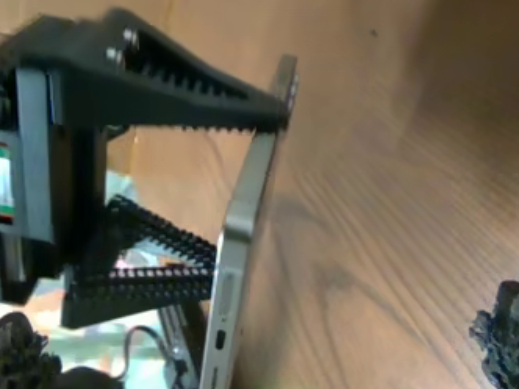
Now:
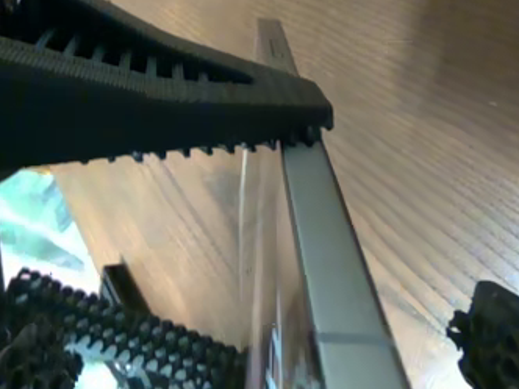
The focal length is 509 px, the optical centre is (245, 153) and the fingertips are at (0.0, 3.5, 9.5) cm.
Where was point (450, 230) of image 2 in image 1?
[440, 262]
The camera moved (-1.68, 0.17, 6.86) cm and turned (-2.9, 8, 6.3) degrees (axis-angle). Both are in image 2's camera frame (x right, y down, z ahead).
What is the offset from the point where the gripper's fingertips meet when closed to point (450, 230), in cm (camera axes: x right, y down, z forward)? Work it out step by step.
Same point in image 1: (440, 262)
Lens distortion: small
Corrected for the turn = (440, 262) rotated by (2.9, -8, -6.3) degrees = (370, 214)
Shift in x = 370 - 450 = -80 px
Pixels from centre = 370 - 245 = 125 px
Depth = (focal length * move right - pixels from centre * move ahead) / shift = (509 * (-1.68) - 125 * 6.86) / (-80) = (-855.12 - 857.5) / (-80) = -1712.62 / (-80) = 21.4 cm
Right of the camera = (x - centre x) * depth / focal length = (450 - 245) * 21.4 / 509 = 8.6 cm
Down from the camera = (y - centre y) * depth / focal length = (230 - 153) * 21.4 / 509 = 3.2 cm
From the fingertips = (right, down, depth) - fingertips = (8.6, 3.2, 21.4) - (0.0, 3.5, 9.5) = (8.6, -0.3, 11.9) cm
Is that point where the fingertips would close? no
